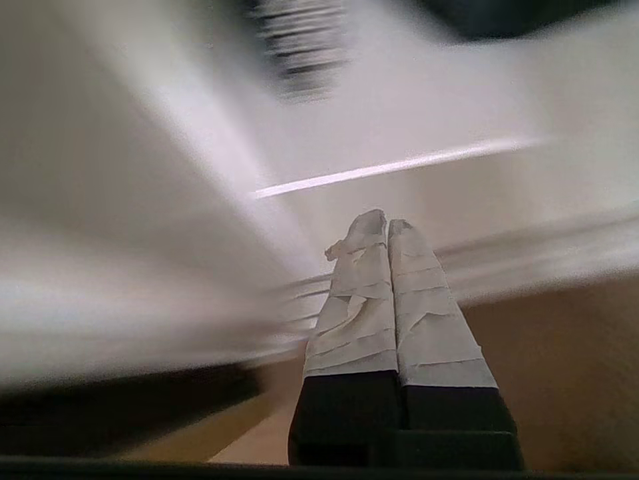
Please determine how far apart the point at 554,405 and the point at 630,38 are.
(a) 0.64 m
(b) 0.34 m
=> (a) 0.64 m
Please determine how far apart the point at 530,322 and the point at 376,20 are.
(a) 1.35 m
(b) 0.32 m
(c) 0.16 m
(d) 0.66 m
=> (d) 0.66 m
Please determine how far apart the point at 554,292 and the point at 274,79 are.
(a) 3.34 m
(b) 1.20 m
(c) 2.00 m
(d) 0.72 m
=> (d) 0.72 m
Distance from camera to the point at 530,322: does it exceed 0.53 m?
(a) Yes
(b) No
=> (a) Yes
